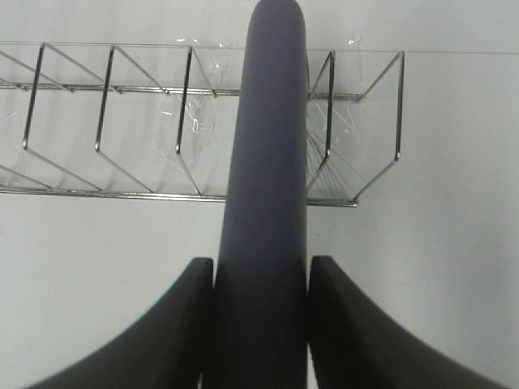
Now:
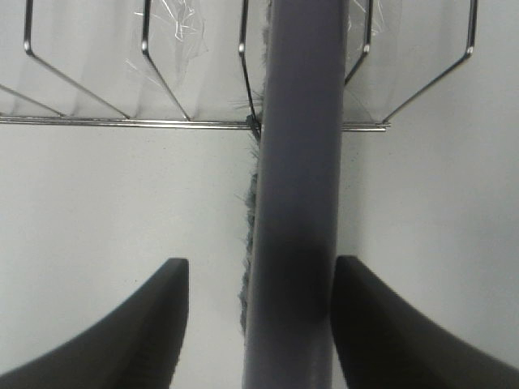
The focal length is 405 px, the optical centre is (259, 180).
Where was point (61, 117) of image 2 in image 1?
[98, 191]
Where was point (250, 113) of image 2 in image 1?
hidden
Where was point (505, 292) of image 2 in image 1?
[459, 345]
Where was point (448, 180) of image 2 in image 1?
[408, 248]
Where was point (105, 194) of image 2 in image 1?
[128, 254]
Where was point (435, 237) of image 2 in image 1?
[399, 295]
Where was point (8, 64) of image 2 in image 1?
[59, 148]
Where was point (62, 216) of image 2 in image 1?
[92, 271]
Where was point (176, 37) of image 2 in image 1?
[193, 131]
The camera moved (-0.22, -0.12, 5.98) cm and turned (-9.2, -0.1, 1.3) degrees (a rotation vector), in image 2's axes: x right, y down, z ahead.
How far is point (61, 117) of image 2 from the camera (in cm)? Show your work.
Match in image 1: (98, 191)
Lens distortion: small
With the camera's turn undone = (98, 191) rotated by (9.2, 0.1, -1.3) degrees = (97, 129)
Disparity in x = 97 - 61 = 36 px
Pixels from centre = 97 - 259 = -162 px
Depth = (focal length * move right - pixels from centre * move ahead) / disparity = (405 * (-0.22) - (-162) * 5.98) / 36 = (-89.1 - (-968.76)) / 36 = 879.66 / 36 = 24.4 cm
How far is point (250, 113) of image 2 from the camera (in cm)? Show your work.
Match in image 1: hidden, so can't triangulate
Depth by eye: about 24.5 cm
